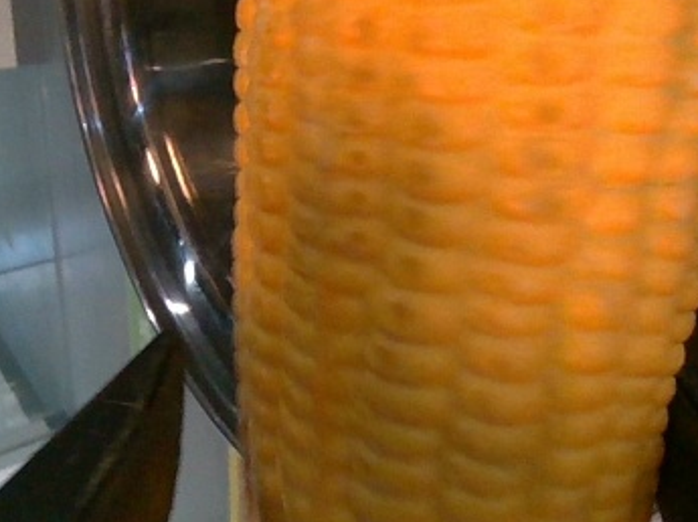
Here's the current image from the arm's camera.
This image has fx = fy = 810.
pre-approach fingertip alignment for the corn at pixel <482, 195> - 0.5cm right, 3.4cm up
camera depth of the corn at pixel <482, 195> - 7.0cm
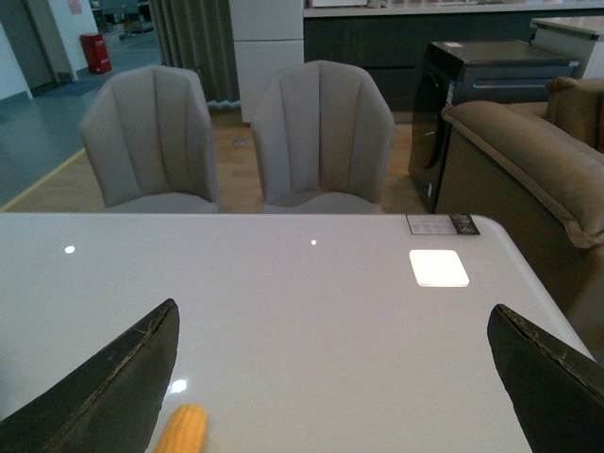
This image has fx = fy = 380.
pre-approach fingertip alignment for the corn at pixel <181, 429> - 13.1cm left, 29.5cm down
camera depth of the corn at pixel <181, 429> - 37.9cm
